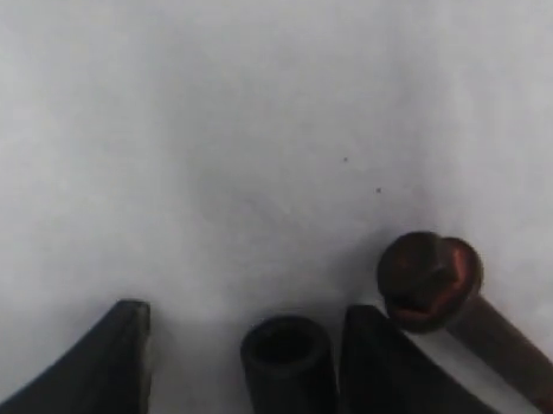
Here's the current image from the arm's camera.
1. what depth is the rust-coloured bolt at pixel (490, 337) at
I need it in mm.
118 millimetres
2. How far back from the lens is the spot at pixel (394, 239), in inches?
4.8 inches
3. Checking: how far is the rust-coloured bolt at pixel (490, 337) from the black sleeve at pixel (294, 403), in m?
0.040 metres
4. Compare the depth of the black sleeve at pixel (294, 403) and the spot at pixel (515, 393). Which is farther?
the spot at pixel (515, 393)
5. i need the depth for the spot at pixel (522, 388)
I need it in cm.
12.8 centimetres
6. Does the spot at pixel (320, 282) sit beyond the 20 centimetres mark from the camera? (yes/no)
no
